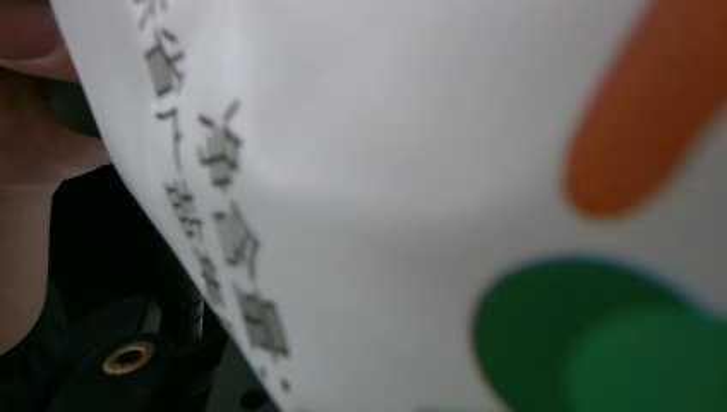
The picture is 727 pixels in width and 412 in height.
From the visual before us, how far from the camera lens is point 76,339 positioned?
0.25 meters

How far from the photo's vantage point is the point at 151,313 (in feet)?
0.89

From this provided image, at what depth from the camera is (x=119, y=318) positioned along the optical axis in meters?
0.26

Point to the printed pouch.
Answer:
(386,172)
